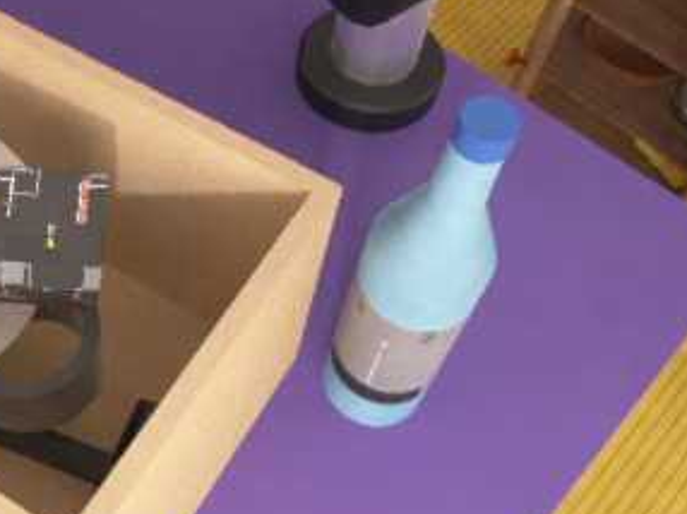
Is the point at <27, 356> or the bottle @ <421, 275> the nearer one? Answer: The bottle @ <421, 275>.
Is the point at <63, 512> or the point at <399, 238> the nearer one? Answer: The point at <399, 238>.
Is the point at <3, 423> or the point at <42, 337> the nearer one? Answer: The point at <3, 423>.
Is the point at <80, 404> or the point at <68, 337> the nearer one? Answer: The point at <80, 404>.
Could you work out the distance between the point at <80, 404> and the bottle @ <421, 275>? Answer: 23.9 cm.
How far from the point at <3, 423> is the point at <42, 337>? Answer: 11.7 cm.
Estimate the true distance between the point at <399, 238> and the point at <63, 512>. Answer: 30.4 cm.
